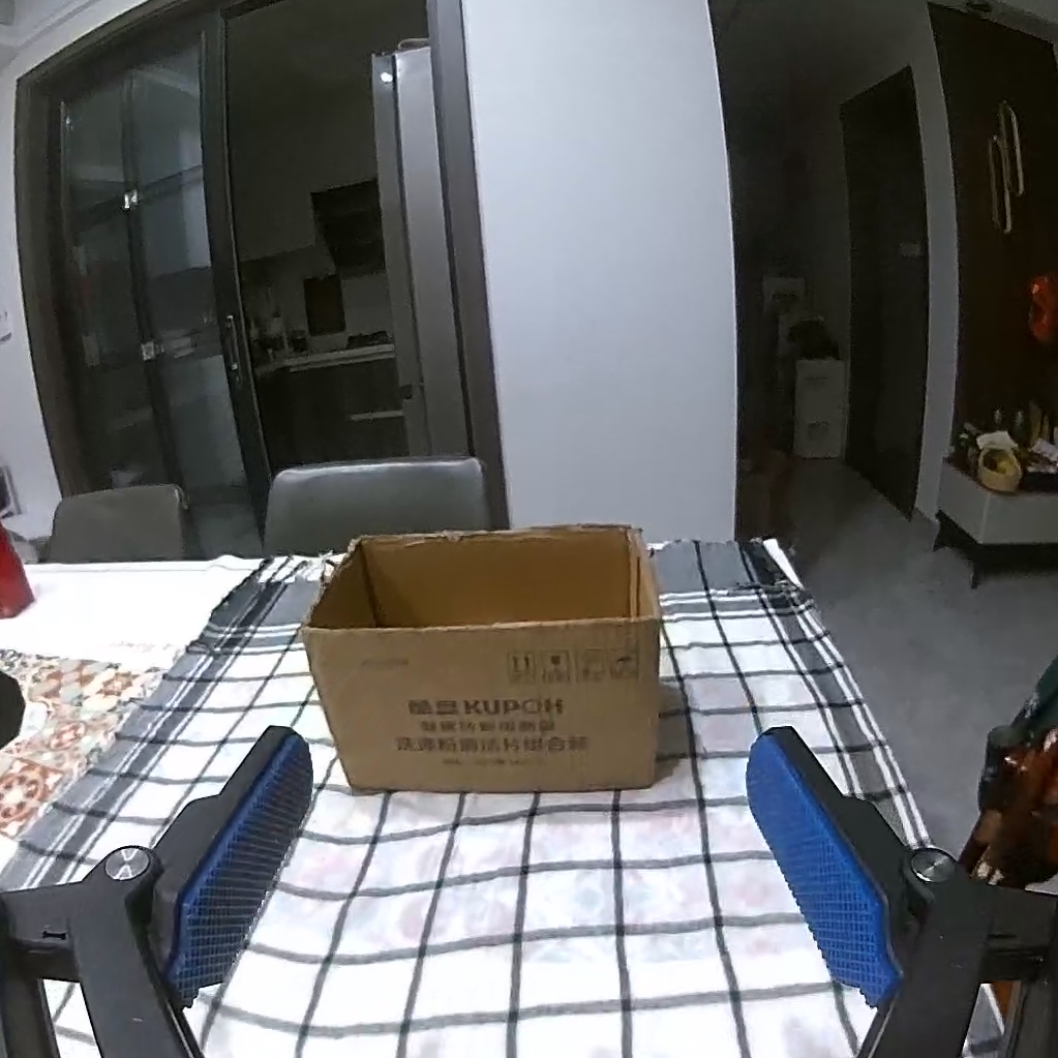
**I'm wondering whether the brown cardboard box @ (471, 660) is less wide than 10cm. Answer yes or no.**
No.

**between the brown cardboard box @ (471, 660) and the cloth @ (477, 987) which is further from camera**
brown cardboard box

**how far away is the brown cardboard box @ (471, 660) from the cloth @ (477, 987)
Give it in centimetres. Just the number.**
20.3

